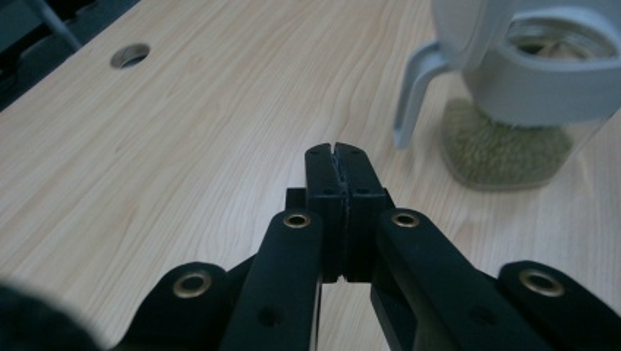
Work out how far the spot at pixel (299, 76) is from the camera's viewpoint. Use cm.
About 31.6 centimetres.

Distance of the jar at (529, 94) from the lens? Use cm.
About 14.3 centimetres.

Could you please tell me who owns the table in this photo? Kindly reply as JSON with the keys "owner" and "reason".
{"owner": null, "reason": "The photo doesn't show who owns the table."}

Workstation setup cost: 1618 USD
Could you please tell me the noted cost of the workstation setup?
1618 USD

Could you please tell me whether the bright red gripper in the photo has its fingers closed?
They're closed, but the gripper is black.

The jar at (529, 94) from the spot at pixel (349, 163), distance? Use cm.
About 10.0 centimetres.

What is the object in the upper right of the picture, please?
A clear container with a pale grey top

